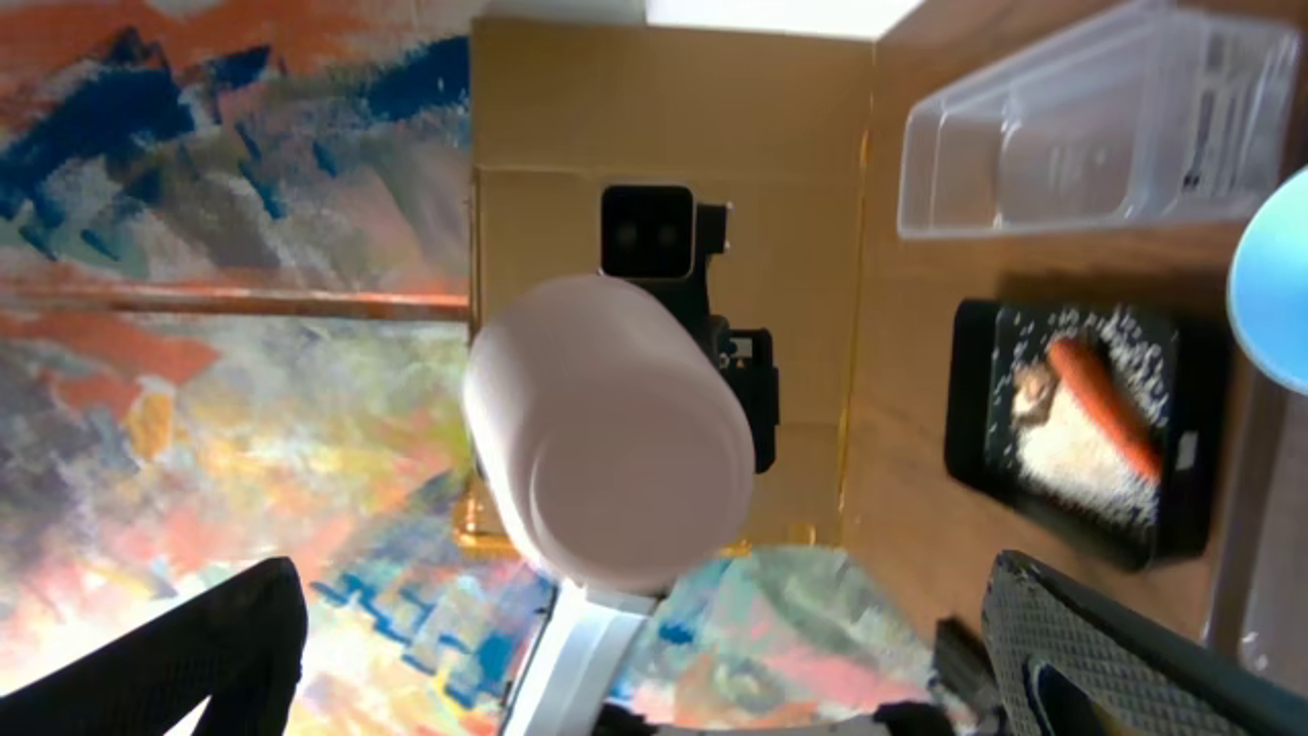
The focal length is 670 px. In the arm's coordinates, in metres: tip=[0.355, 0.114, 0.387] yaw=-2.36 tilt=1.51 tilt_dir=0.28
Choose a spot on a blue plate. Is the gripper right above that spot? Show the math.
Blue plate: at (1270, 268)
Where the gripper would land: right of the image
Error right in the image: about -0.239 m
Error up in the image: about 0.110 m
Image right, in the arm's axes = (cos(yaw), sin(yaw)) = (cos(-2.36), sin(-2.36)) = (-0.710, -0.704)
Image up, in the arm's axes = (-sin(yaw), cos(yaw)) = (0.704, -0.710)
Move = error right * image right + error up * image up = -0.239 * (-0.710, -0.704) + 0.110 * (0.704, -0.710) = (0.247, 0.090) m
Goal = tip + move = (0.355, 0.114) + (0.247, 0.090) = (0.602, 0.204) m
Distance to move = sqrt(0.247^2 + 0.090^2) = 0.263 m
Lined up (within 0.02 m)? 0.263 >= 0.02, so no
